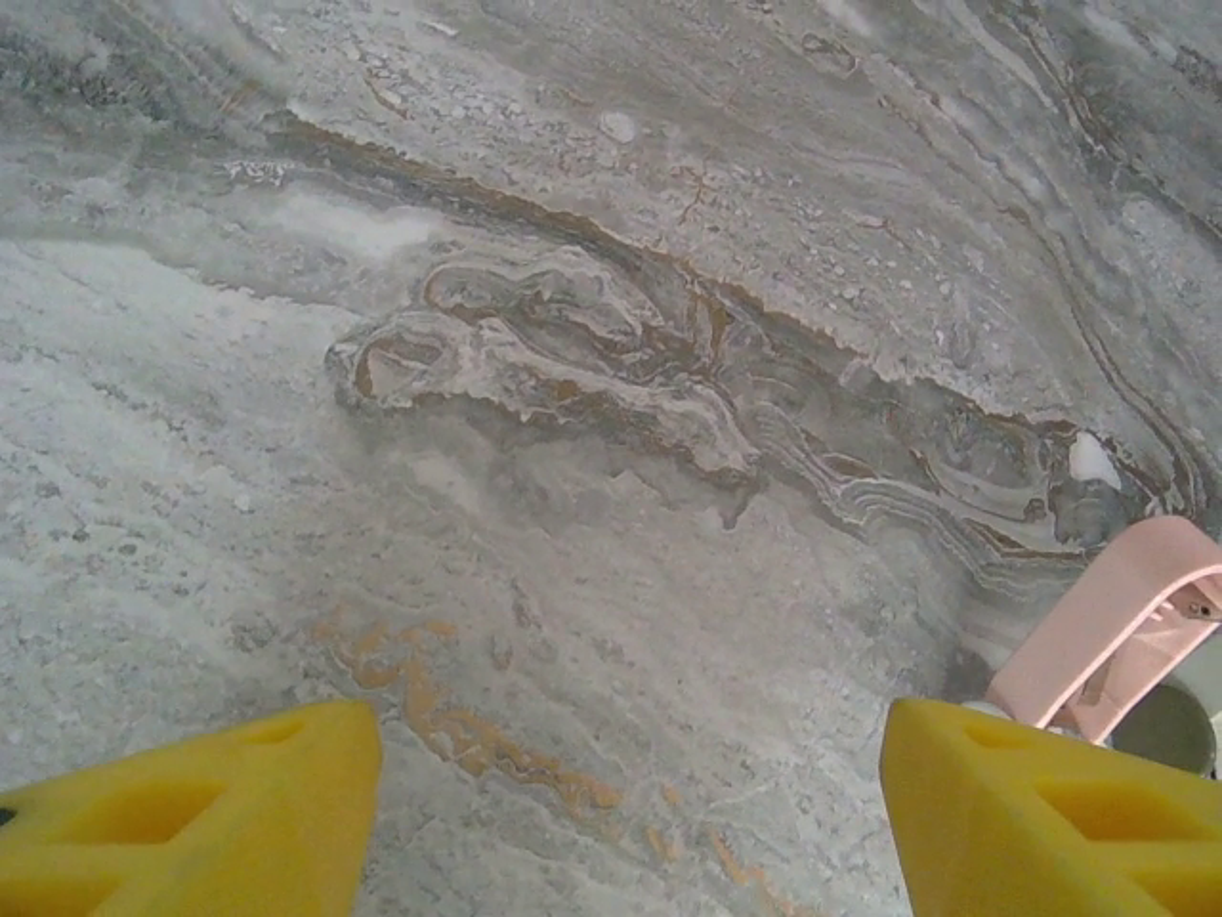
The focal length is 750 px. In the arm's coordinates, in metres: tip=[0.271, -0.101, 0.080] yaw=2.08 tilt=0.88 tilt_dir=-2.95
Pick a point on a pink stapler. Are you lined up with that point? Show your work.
Pink stapler: at (1142, 606)
Where the gripper would land, going straight down: (513, 745)
Offset right in the picture: about 0.108 m
Offset up in the picture: about 0.026 m
Picture right, in the arm's axes = (cos(yaw), sin(yaw)) = (cos(2.08), sin(2.08)) = (-0.487, 0.873)
Picture up, in the arm's axes = (-sin(yaw), cos(yaw)) = (-0.873, -0.487)
Move = offset right * picture right + offset up * picture up = 0.108 * (-0.487, 0.873) + 0.026 * (-0.873, -0.487) = (-0.075, 0.082) m
Goal = tip + move = (0.271, -0.101) + (-0.075, 0.082) = (0.196, -0.019) m
Distance to move = sqrt((-0.075)^2 + 0.082^2) = 0.111 m
Lined up (within 0.02 m)? 0.111 >= 0.02, so no
